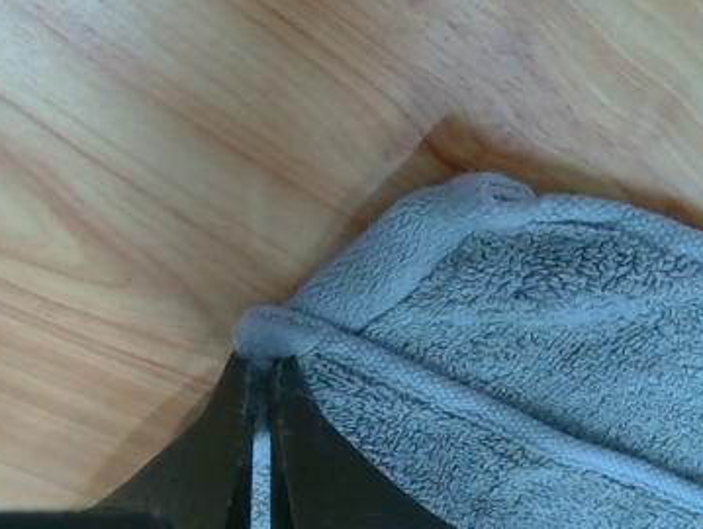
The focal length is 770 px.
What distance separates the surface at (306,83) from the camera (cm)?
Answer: Approximately 11.2 centimetres
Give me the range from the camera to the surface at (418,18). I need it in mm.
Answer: Approximately 107 millimetres
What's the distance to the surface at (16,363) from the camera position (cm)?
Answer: Approximately 14.7 centimetres
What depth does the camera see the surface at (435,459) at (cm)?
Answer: Approximately 16.3 centimetres
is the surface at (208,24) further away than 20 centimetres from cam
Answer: No
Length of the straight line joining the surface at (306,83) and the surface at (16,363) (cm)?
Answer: Approximately 8.4 centimetres
